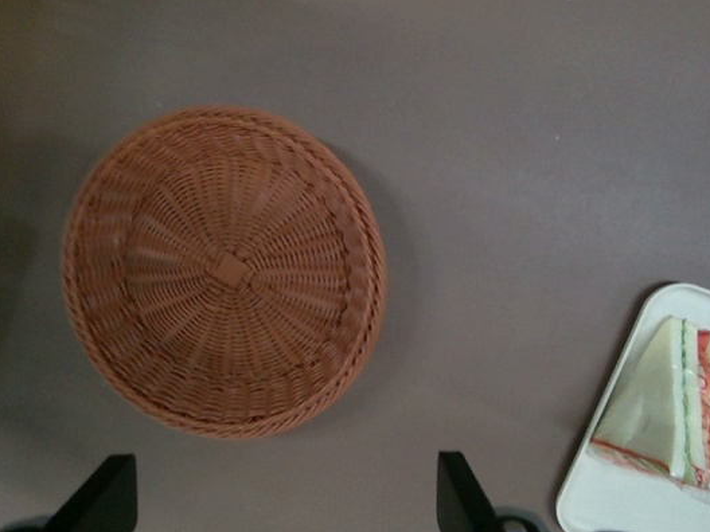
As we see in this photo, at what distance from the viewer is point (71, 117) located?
1.658 feet

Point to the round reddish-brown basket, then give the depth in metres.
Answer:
[223,273], 0.496 metres

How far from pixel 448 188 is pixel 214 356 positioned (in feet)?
0.906

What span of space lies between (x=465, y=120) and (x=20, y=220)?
17.74 inches

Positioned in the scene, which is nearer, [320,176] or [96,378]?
[320,176]

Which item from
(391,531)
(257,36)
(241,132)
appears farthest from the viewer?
(391,531)

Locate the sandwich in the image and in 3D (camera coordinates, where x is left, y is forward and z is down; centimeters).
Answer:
[674,401], at (-25.6, 41.6, 10.8)

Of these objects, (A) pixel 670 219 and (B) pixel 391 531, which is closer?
(A) pixel 670 219

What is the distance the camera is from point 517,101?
1.508 ft

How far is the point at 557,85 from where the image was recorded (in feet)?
1.489

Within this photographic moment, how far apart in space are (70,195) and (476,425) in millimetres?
459

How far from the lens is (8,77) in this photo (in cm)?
50.6

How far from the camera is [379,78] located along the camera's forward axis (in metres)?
0.469

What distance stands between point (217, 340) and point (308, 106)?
240mm

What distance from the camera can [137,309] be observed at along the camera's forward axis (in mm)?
513

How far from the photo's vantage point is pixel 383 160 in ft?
1.572

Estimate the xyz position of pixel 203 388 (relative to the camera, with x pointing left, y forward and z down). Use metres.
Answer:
(0.145, 0.506, 0.118)

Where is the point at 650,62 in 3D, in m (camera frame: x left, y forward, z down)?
(-0.257, 0.443, -0.178)

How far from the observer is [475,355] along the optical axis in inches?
19.58
